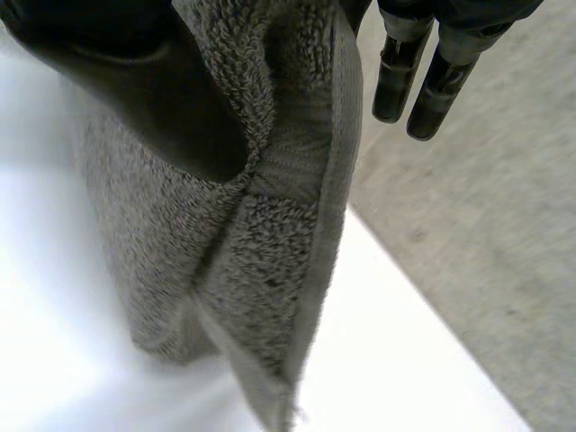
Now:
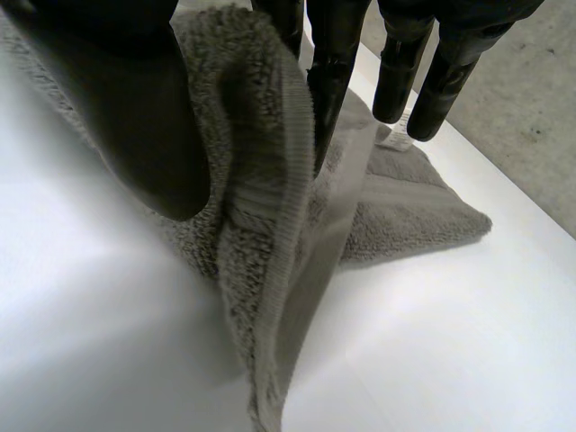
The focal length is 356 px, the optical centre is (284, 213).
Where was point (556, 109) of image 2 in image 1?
[432, 218]
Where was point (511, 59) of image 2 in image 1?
[403, 175]
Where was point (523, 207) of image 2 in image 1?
[405, 294]
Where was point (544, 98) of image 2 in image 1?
[424, 208]
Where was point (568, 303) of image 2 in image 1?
[418, 380]
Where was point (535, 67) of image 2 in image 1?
[418, 183]
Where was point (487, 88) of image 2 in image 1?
[386, 193]
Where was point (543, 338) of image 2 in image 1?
[385, 409]
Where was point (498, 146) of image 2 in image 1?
[392, 240]
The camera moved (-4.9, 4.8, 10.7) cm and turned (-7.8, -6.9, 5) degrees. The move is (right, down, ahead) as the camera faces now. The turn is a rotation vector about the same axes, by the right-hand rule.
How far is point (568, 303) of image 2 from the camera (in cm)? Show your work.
Same point in image 1: (418, 380)
Lens distortion: small
Without the rotation = (418, 380) rotated by (7.8, 6.9, -5) degrees = (473, 318)
Shift in x = 473 - 568 = -95 px
Pixels from centre = 473 - 284 = 189 px
Depth = (focal length * move right - pixels from centre * move ahead) / shift = (356 * (-4.9) - 189 * 10.7) / (-95) = (-1744.4 - 2022.3) / (-95) = -3766.7 / (-95) = 39.6 cm
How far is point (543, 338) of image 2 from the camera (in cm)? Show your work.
Same point in image 1: (385, 409)
Lens distortion: small
Without the rotation = (385, 409) rotated by (7.8, 6.9, -5) degrees = (440, 346)
Shift in x = 440 - 543 = -103 px
Pixels from centre = 440 - 284 = 156 px
Depth = (focal length * move right - pixels from centre * move ahead) / shift = (356 * (-4.9) - 156 * 10.7) / (-103) = (-1744.4 - 1669.2) / (-103) = -3413.6 / (-103) = 33.1 cm
